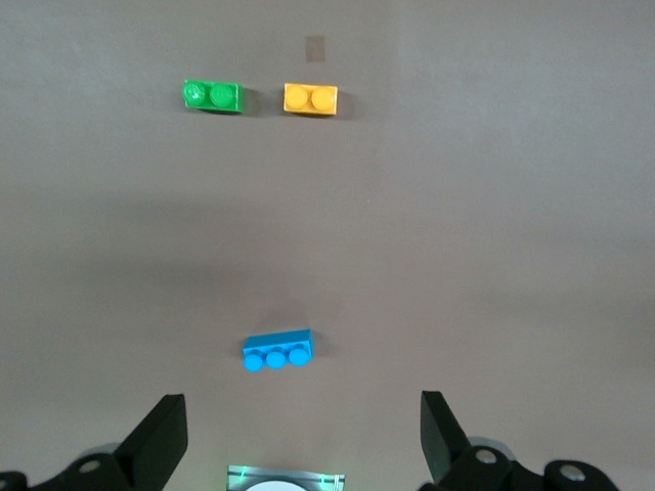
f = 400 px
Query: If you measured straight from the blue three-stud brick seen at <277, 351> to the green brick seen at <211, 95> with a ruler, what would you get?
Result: 33.4 cm
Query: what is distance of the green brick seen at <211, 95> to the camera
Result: 45.2 cm
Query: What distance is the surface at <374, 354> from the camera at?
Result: 59.6 cm
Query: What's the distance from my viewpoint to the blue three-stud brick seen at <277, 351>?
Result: 54.2 cm
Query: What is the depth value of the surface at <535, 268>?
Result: 55.8 cm
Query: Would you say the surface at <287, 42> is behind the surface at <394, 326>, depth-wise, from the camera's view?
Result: no
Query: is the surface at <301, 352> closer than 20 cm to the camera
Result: no
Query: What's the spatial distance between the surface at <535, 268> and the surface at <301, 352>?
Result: 34.9 cm
